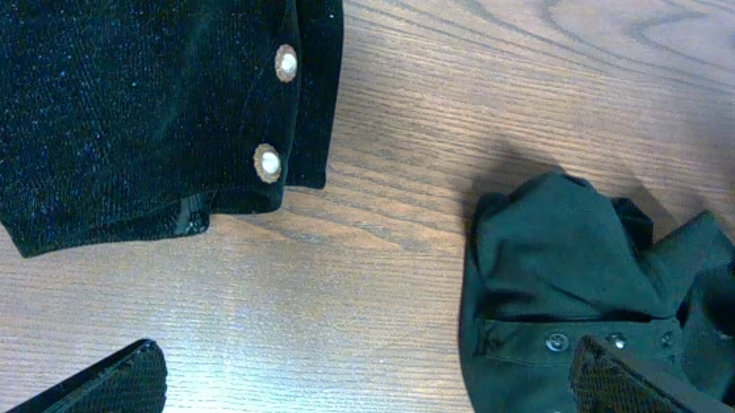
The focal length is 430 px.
Operator: Range to the surface at (429, 53)?
Options: 178 millimeters | 808 millimeters | 379 millimeters
Robot: 379 millimeters
Operator: How far into the scene is the surface at (696, 222), counting from the camera?
Options: 96 millimeters | 179 millimeters | 334 millimeters
Robot: 334 millimeters
Operator: I'd like to know which is nearer the camera: the surface at (622, 112) or the surface at (254, 291).
Options: the surface at (254, 291) | the surface at (622, 112)
Robot: the surface at (254, 291)
Operator: Next, the distance between the surface at (254, 291) and the surface at (584, 19).
Options: 763 millimeters | 409 millimeters
Robot: 409 millimeters
